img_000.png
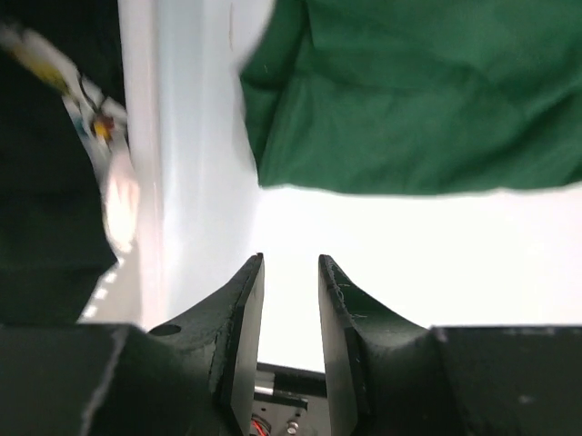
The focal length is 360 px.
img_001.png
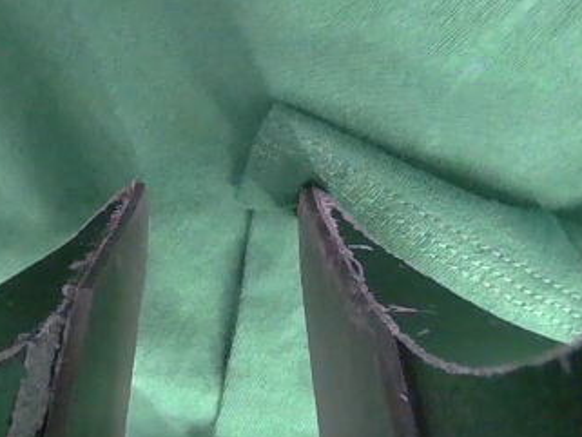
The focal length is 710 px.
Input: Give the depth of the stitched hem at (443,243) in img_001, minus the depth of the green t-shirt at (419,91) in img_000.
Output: -8.1 cm
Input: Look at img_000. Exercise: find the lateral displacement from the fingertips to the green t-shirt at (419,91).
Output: 8.2 cm to the right
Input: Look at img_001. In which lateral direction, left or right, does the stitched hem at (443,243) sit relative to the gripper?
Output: right
